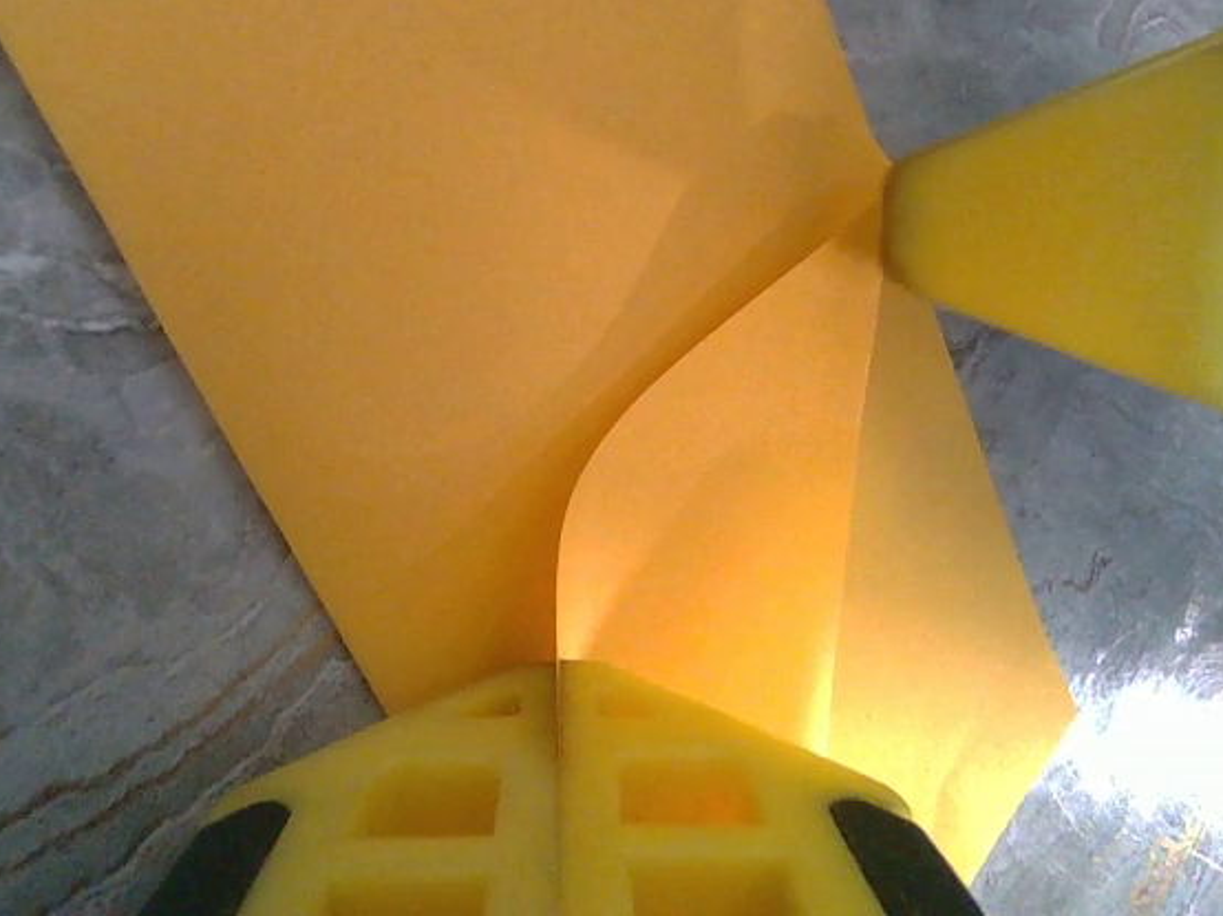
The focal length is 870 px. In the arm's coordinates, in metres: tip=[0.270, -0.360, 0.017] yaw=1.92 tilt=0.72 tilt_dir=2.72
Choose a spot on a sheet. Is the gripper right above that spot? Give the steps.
Sheet: pixel (466, 212)
Where the gripper would land: (542, 707)
Gap right in the picture ≈ -0.011 m
Gap up in the picture ≈ 0.053 m
Picture right, in the arm's axes = (cos(yaw), sin(yaw)) = (cos(1.92), sin(1.92)) = (-0.342, 0.940)
Picture up, in the arm's axes = (-sin(yaw), cos(yaw)) = (-0.940, -0.342)
Move = gap right × picture right + gap up × picture up = -0.011 × (-0.342, 0.940) + 0.053 × (-0.940, -0.342) = (-0.046, -0.028) m
Target = tip + move = (0.270, -0.360) + (-0.046, -0.028) = (0.224, -0.388) m
Distance to move = √((-0.046)² + (-0.028)²) = 0.054 m
Lined up (within 0.02 m)? 0.054 ≥ 0.02, so no
